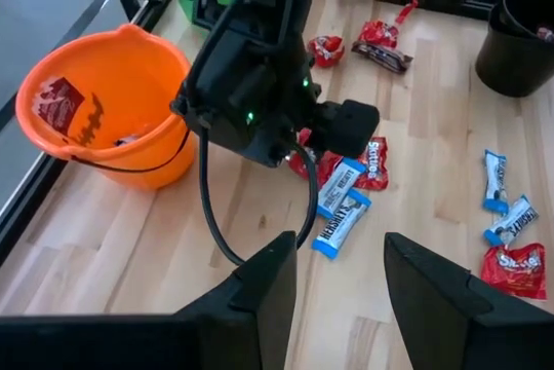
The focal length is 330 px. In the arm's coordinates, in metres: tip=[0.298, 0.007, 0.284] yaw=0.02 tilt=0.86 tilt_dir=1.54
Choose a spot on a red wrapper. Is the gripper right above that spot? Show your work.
Red wrapper: at (512, 267)
Going straight down, the gripper lands at: (305, 335)
Error right in the picture ≈ 0.245 m
Error up in the picture ≈ 0.073 m
Picture right, in the arm's axes = (cos(yaw), sin(yaw)) = (cos(0.02), sin(0.02)) = (1.000, 0.020)
Picture up, in the arm's axes = (-sin(yaw), cos(yaw)) = (-0.020, 1.000)
Move = error right × picture right + error up × picture up = 0.245 × (1.000, 0.020) + 0.073 × (-0.020, 1.000) = (0.244, 0.078) m
Goal = tip + move = (0.298, 0.007) + (0.244, 0.078) = (0.542, 0.085) m
Distance to move = √(0.244² + 0.078²) = 0.256 m
Lined up (within 0.02 m)? 0.256 ≥ 0.02, so no
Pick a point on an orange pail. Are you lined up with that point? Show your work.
Orange pail: at (97, 90)
Going straight down, the gripper lands at: (305, 335)
Error right in the picture ≈ -0.258 m
Error up in the picture ≈ 0.260 m
Picture right, in the arm's axes = (cos(yaw), sin(yaw)) = (cos(0.02), sin(0.02)) = (1.000, 0.020)
Picture up, in the arm's axes = (-sin(yaw), cos(yaw)) = (-0.020, 1.000)
Move = error right × picture right + error up × picture up = -0.258 × (1.000, 0.020) + 0.260 × (-0.020, 1.000) = (-0.263, 0.255) m
Goal = tip + move = (0.298, 0.007) + (-0.263, 0.255) = (0.035, 0.262) m
Distance to move = √((-0.263)² + 0.255²) = 0.366 m
Lined up (within 0.02 m)? 0.366 ≥ 0.02, so no
